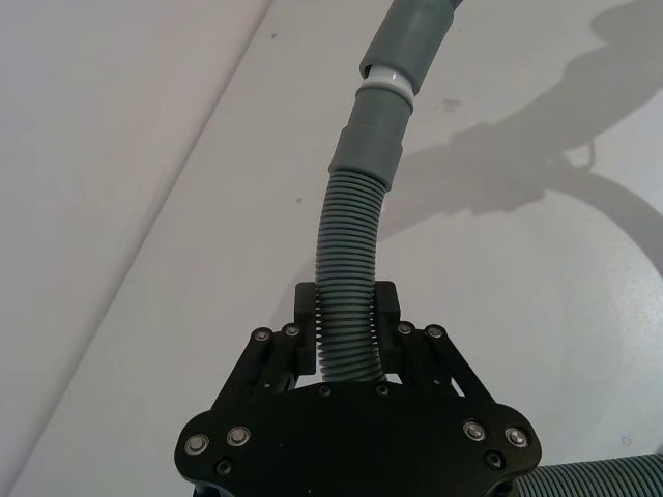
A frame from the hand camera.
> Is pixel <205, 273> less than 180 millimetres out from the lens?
No.
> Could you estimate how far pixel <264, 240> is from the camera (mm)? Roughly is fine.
Roughly 375 millimetres.
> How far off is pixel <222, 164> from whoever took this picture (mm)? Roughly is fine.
Roughly 428 millimetres.
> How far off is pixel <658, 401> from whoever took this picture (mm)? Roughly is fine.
Roughly 240 millimetres.
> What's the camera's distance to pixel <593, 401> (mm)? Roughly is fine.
Roughly 248 millimetres.
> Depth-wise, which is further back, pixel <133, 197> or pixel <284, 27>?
Pixel <284, 27>.
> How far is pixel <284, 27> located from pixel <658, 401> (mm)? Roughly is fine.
Roughly 520 millimetres.
